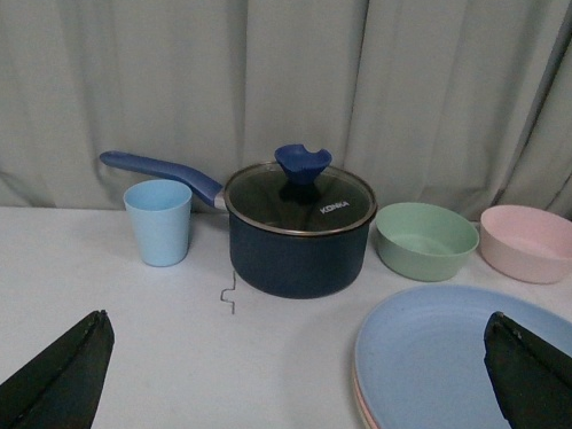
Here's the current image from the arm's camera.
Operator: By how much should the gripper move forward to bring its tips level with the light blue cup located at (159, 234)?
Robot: 0.354 m
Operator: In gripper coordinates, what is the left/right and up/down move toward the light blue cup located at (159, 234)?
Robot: 0.105 m to the left and 0.199 m down
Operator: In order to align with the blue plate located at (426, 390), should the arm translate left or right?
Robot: Right
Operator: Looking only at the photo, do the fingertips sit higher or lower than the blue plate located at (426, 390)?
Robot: Higher
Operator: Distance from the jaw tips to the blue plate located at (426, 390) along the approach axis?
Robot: 0.182 m
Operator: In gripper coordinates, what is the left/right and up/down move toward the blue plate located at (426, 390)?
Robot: 0.143 m to the right and 0.248 m down
